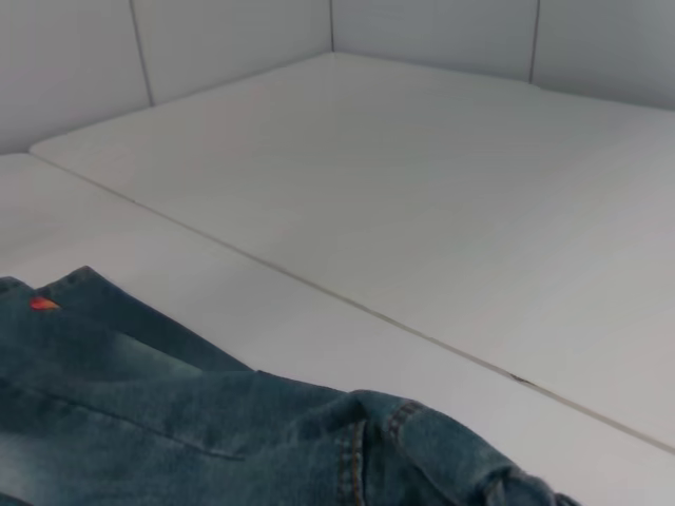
Give me the depth of point (96, 231).
a: 0.11 m
b: 0.35 m
c: 0.20 m
d: 0.61 m
-> d
Range to point (368, 83)?
a: 1.01 m
b: 1.72 m
-> a
Along the viewing direction, how far away is point (458, 63)?
a: 1.02 m
b: 0.23 m
c: 0.49 m
-> a
closer to camera: point (292, 62) or point (271, 399)?
a: point (292, 62)
b: point (271, 399)
-> b
Please report the distance between the lens and point (383, 69).
a: 1.99 m
b: 1.08 m
-> b
